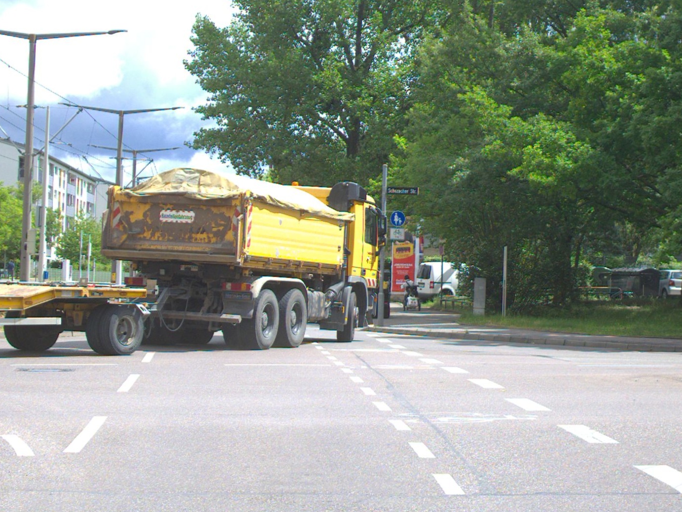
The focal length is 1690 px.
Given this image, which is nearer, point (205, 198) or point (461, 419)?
point (461, 419)

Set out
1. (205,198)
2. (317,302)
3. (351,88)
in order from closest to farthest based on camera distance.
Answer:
1. (205,198)
2. (317,302)
3. (351,88)

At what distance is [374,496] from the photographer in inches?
414

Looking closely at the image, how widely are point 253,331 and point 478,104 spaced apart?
82.3ft

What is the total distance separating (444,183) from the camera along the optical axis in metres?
48.0

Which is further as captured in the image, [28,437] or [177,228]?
[177,228]

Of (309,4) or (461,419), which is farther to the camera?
(309,4)

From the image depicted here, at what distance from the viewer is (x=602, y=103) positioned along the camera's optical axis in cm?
4370

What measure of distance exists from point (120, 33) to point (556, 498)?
5201 cm

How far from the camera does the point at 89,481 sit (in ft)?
36.0

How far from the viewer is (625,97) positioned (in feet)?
137

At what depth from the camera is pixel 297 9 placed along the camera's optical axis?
3150 inches

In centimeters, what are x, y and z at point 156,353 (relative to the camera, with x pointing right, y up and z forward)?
(-292, -153, 2673)

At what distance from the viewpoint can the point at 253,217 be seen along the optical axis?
2798 centimetres

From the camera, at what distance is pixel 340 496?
1054cm

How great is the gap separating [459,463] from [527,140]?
30.5 meters

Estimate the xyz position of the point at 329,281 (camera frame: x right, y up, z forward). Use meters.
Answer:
(-0.21, -0.48, 32.26)

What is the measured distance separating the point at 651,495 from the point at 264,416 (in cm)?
576

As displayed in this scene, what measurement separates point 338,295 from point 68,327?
689 centimetres

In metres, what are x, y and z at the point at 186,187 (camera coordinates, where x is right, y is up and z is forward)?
(-2.61, 1.14, 28.51)

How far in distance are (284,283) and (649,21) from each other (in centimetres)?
1796

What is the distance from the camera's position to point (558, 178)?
41169 millimetres

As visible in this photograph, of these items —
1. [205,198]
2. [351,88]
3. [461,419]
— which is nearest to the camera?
[461,419]
